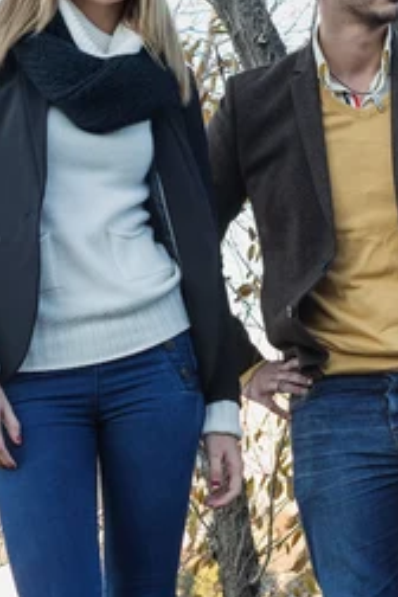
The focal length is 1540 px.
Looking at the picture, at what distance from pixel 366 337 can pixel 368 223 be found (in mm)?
240

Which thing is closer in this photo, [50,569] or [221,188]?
[50,569]

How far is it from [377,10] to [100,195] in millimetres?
805

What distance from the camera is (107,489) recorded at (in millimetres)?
2891

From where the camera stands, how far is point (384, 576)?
3151 mm

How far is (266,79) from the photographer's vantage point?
3486mm

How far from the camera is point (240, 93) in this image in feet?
11.6

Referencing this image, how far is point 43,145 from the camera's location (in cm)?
290

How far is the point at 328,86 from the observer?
340 cm

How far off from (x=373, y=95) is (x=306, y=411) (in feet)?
2.30

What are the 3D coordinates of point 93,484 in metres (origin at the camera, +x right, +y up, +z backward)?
(-0.19, -0.34, -2.83)

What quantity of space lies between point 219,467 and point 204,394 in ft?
0.49

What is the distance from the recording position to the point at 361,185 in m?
3.27

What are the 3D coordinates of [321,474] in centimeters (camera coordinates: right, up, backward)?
(25, -37, -320)

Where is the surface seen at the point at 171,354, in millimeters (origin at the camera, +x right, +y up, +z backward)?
(-52, -107, -2944)

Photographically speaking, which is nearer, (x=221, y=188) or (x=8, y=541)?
(x=8, y=541)

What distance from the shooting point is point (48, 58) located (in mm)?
2931

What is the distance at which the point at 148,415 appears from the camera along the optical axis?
287cm

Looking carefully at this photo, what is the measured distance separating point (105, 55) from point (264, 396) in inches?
34.0

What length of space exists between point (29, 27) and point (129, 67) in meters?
0.22

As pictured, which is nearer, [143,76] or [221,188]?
[143,76]
